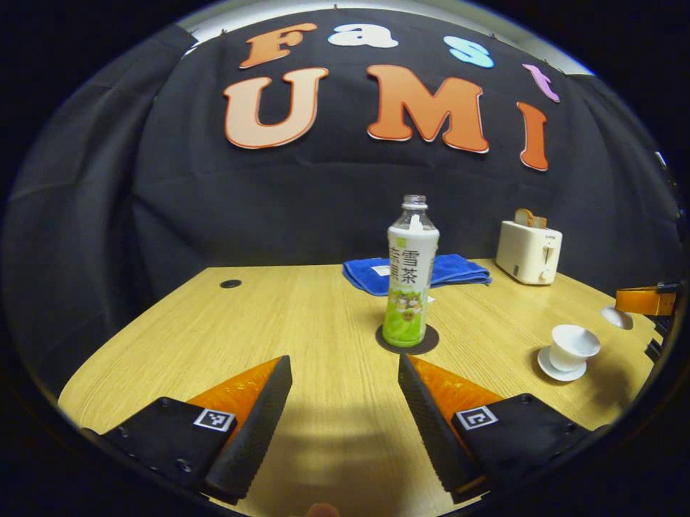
Euclidean distance the spot at x=319, y=344 to the white toaster at x=527, y=250 (centimeters)	51.6
depth at the folded blue towel at x=456, y=270 (centimeters)	50.5
distant one of the spot at x=412, y=362, the white toaster at x=527, y=250	white toaster at x=527, y=250
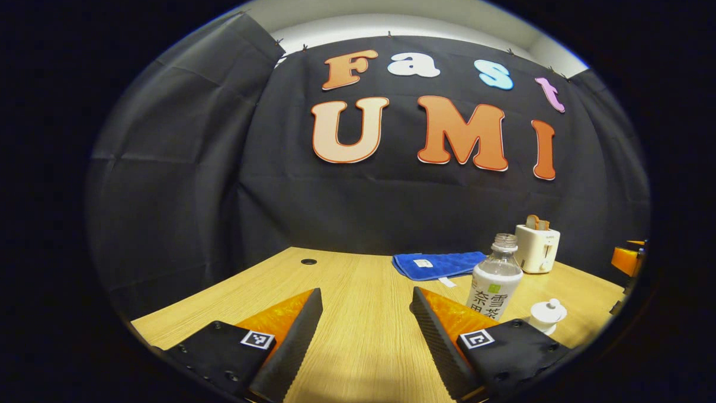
Euclidean distance the wooden table at x=354, y=289 to the spot at x=226, y=310 (centimeters)	29.3
depth at the spot at x=352, y=172 (centimeters)	64.2
distant one of the spot at x=401, y=275, the spot at x=222, y=290	spot at x=401, y=275
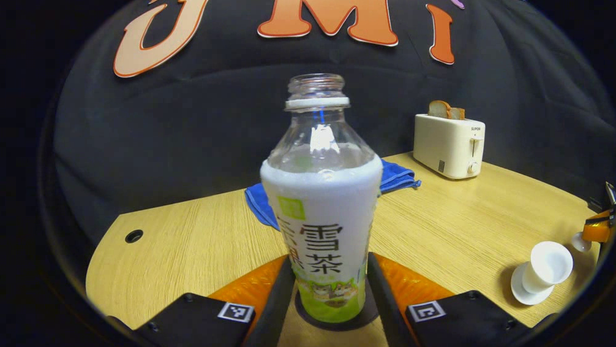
Euclidean distance the dark round coaster at x=366, y=313 to the spot at x=453, y=197 (centimeters)	29.5
depth at the dark round coaster at x=366, y=313 (centimeters)	13.1
distant one of the spot at x=209, y=298, the spot at x=280, y=88	spot at x=280, y=88
